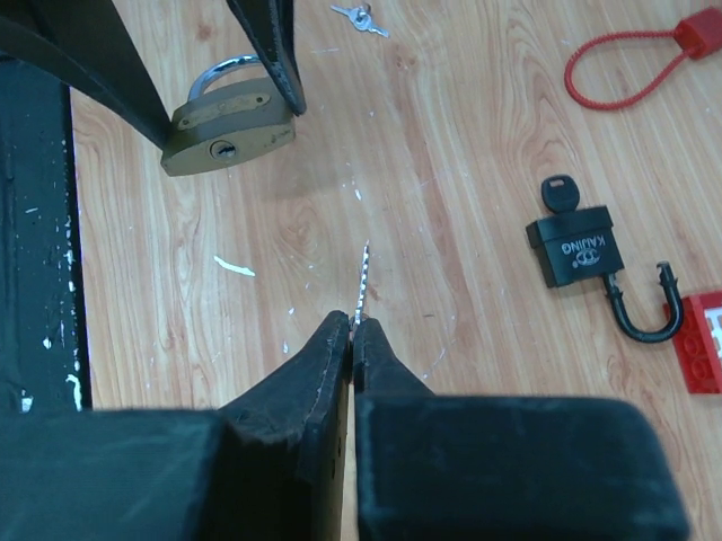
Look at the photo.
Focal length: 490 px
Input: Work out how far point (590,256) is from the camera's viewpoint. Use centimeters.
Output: 32.3
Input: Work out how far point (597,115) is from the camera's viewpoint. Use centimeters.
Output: 37.9
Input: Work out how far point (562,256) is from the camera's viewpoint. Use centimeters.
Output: 32.5
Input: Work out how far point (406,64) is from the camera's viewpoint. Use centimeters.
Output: 39.6
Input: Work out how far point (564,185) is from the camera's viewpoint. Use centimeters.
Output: 34.4
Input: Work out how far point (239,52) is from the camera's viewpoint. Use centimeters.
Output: 40.3
